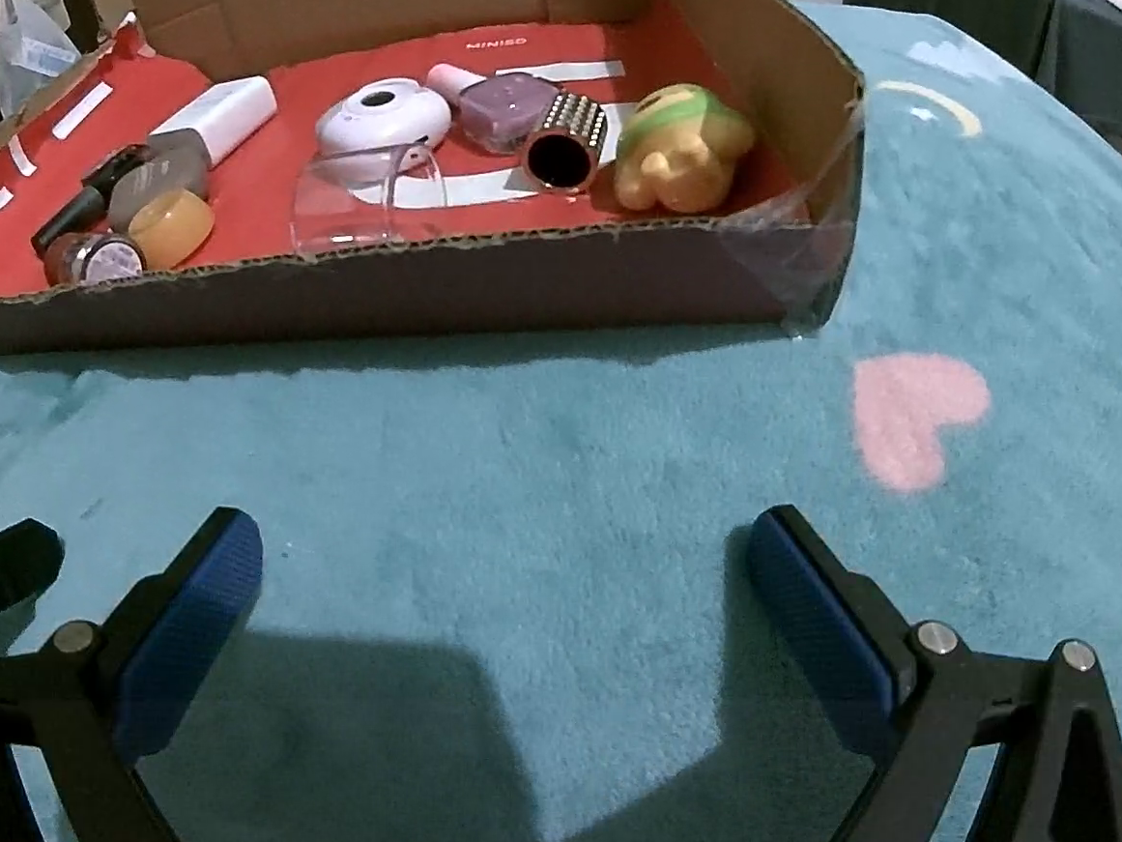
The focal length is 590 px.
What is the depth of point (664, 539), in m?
0.11
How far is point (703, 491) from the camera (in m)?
0.12
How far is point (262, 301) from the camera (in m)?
0.14
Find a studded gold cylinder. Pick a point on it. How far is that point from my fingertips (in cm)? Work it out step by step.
Where the fingertips would meet: at (507, 505), depth ≈ 12.9 cm
Studded gold cylinder: at (561, 153), depth ≈ 19.3 cm
Ahead = object depth - fingertip depth = 19.3 - 12.9 = 6.4 cm
Right of the fingertips ≈ 1.9 cm
Down from the fingertips ≈ -10.0 cm
Total distance = √(ahead² + right² + down²) = √(6.4² + 1.9² + (-10.0)²) = 12.0 cm
